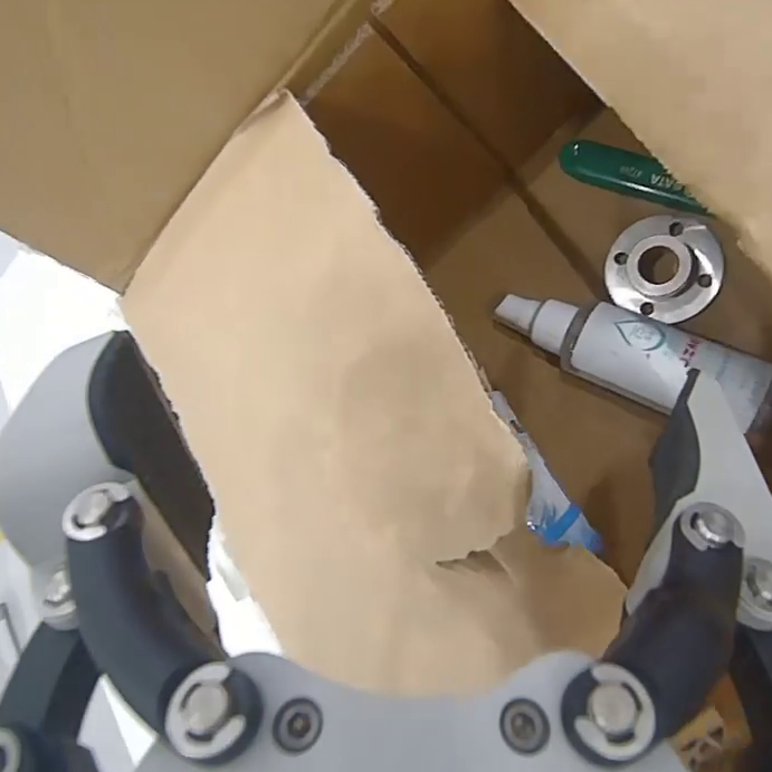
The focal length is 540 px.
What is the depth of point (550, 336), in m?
0.28
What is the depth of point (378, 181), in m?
0.27
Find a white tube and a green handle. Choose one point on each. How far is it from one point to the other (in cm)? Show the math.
White tube: at (618, 341), depth ≈ 26.1 cm
Green handle: at (636, 175), depth ≈ 27.8 cm
Gap in the image plane ≈ 8.9 cm
Depth gap = 27.8 − 26.1 = 1.7 cm
Distance = √(gap in the image plane² + depth gap²) = √(8.9² + 1.7²) = 9.1 cm
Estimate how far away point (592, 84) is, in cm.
17.8
